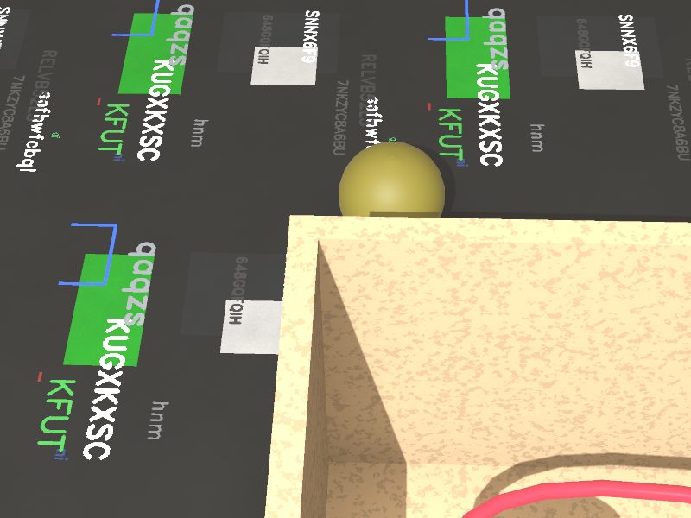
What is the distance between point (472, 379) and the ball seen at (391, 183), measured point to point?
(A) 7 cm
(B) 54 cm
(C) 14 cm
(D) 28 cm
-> C
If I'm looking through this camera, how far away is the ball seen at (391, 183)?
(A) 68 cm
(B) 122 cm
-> A
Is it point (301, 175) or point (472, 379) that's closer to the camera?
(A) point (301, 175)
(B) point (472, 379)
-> B
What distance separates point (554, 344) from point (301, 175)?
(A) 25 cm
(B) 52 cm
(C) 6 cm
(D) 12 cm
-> A
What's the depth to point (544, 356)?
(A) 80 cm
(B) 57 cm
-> B
